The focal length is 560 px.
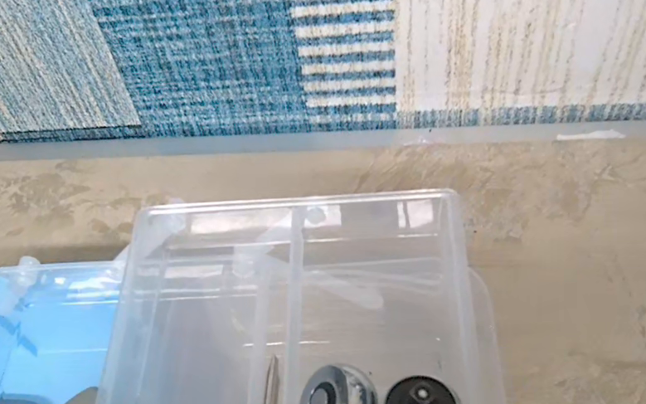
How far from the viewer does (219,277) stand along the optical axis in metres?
0.219

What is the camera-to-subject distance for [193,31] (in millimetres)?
424

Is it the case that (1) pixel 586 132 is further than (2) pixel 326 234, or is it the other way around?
(1) pixel 586 132

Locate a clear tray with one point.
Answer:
[218, 299]

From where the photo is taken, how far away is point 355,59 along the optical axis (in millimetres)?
424

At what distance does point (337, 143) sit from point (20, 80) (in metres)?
0.259

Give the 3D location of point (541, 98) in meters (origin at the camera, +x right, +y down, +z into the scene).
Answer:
(0.157, -0.066, 0.426)

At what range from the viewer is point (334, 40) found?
1.368 ft

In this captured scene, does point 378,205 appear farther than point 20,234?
No

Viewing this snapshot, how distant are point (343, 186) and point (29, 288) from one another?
0.689 ft

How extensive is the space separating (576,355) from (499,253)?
0.074 metres

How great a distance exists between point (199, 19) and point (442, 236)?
27.7cm

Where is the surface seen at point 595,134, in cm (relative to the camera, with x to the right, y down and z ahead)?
(19.3, -4.1, 41.5)

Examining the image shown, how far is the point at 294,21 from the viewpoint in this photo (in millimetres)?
410

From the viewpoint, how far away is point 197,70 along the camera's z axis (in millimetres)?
444

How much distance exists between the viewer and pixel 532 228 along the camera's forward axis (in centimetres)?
35.4

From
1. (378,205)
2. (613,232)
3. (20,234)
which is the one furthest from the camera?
(20,234)

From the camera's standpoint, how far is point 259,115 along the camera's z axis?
0.466 meters
